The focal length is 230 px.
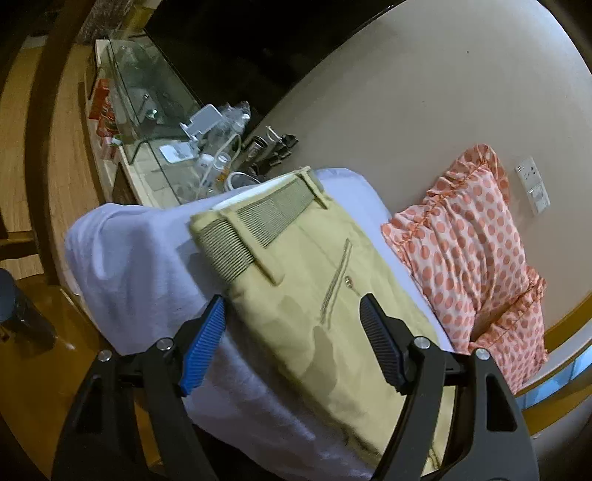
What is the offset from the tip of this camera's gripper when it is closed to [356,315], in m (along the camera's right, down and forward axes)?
(0.053, 0.028, 0.052)

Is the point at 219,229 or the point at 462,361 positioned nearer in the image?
the point at 462,361

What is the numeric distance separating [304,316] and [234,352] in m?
0.048

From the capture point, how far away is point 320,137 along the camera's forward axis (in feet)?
2.185

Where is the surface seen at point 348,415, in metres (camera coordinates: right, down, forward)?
(0.033, 0.109, 0.109)

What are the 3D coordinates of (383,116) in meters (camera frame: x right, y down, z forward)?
(0.259, -0.369, 0.562)

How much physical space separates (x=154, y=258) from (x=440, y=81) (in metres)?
0.775

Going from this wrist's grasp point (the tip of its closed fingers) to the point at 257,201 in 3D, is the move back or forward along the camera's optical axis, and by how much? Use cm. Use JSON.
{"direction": "forward", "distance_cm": 4.2}

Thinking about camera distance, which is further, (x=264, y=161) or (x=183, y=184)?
(x=264, y=161)

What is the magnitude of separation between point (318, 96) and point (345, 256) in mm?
622

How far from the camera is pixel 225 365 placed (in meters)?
0.116

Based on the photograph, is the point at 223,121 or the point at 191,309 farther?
the point at 223,121

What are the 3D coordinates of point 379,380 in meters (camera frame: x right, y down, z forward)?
(0.069, 0.112, 0.151)

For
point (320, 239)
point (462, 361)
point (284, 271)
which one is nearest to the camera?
point (462, 361)

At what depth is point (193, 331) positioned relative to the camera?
8.1 centimetres

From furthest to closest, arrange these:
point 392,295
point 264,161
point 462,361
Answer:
point 264,161
point 392,295
point 462,361

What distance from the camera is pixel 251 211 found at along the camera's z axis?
0.514 feet

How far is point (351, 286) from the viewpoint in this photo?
0.674ft

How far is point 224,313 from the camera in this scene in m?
0.115

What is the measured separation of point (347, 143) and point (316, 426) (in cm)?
68.6

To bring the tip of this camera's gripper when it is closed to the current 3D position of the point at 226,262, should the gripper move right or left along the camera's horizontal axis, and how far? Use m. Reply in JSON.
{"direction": "left", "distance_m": 0.036}

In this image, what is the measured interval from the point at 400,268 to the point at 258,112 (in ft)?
1.755

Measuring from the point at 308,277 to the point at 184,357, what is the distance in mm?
114

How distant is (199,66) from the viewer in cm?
57.1

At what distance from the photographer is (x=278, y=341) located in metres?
0.112

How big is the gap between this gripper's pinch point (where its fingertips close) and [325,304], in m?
0.040

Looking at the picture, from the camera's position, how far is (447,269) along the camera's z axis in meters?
0.441
